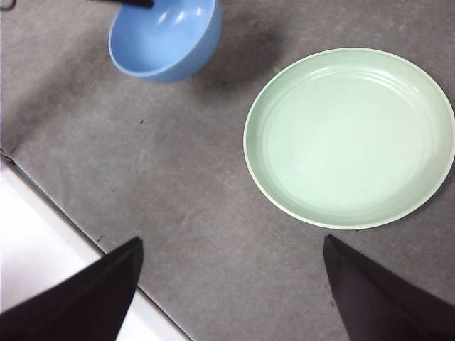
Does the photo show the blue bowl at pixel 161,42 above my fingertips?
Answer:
yes
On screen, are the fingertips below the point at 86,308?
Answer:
no
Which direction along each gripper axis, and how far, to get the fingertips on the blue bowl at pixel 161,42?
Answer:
9.2 cm to the left, then 7.4 cm up, then 34.0 cm forward
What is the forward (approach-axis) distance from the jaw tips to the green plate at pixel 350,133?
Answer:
around 22.5 cm
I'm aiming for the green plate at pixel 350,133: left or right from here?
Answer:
right
